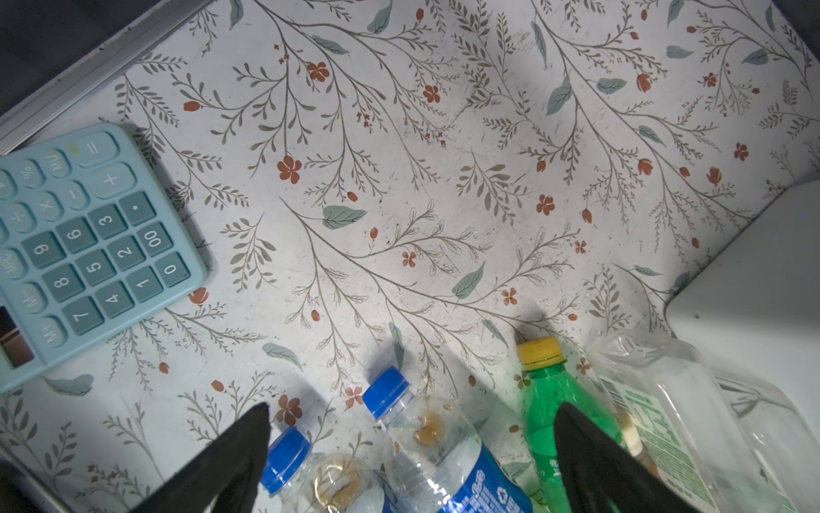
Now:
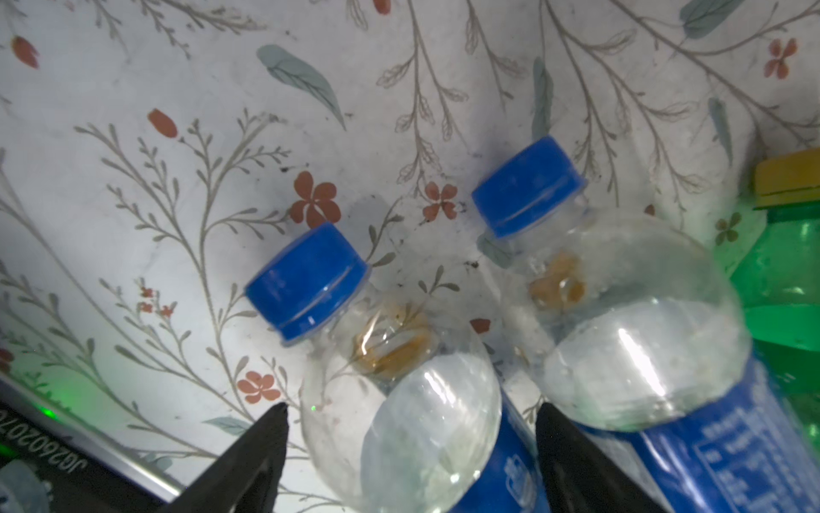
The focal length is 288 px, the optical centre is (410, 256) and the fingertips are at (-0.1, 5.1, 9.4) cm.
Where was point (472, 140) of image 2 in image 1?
[366, 363]
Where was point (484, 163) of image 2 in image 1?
[374, 372]
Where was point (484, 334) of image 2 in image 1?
[385, 472]
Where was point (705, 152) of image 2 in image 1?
[490, 343]
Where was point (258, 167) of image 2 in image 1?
[260, 397]
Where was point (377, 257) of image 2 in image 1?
[323, 433]
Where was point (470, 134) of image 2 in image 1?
[364, 361]
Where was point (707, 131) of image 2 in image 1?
[487, 334]
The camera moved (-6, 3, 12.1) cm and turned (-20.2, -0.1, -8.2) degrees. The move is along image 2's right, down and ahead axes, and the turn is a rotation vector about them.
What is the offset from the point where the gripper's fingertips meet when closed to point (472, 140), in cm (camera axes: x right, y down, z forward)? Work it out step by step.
Same point in image 1: (366, 363)
Lens distortion: small
With the camera's turn undone = (366, 363) rotated by (20.2, 0.1, 8.2) degrees = (362, 250)
Parallax in x = 362 - 472 = -110 px
Pixels from centre = 362 - 410 = -48 px
Depth = (focal length * move right - pixels from centre * move ahead) / parallax = (288 * (-6) - (-48) * 12.1) / (-110) = (-1728 - (-580.8)) / (-110) = -1147.2 / (-110) = 10.4 cm
Right of the camera ~ 2.3 cm
Down from the camera ~ -4.0 cm
Offset = (right, down, depth) - fingertips = (2.3, -4.0, 10.4) - (-0.1, 5.1, 9.4) = (2.4, -9.1, 1.0) cm
If I closed now, would that point be between the fingertips? no
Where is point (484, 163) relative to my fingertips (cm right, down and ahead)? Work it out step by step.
Same point in image 1: (374, 372)
Lens distortion: small
With the camera's turn undone = (374, 372) rotated by (20.2, 0.1, 8.2) degrees = (369, 259)
Parallax in x = 369 - 484 = -115 px
Pixels from centre = 369 - 410 = -41 px
Depth = (focal length * move right - pixels from centre * move ahead) / parallax = (288 * (-6) - (-41) * 12.1) / (-115) = (-1728 - (-496.1)) / (-115) = -1231.9 / (-115) = 10.7 cm
Right of the camera ~ 2.8 cm
Down from the camera ~ -3.3 cm
Offset = (right, down, depth) - fingertips = (2.8, -3.3, 10.7) - (-0.1, 5.1, 9.4) = (2.9, -8.4, 1.3) cm
If I closed now, would that point be between the fingertips? no
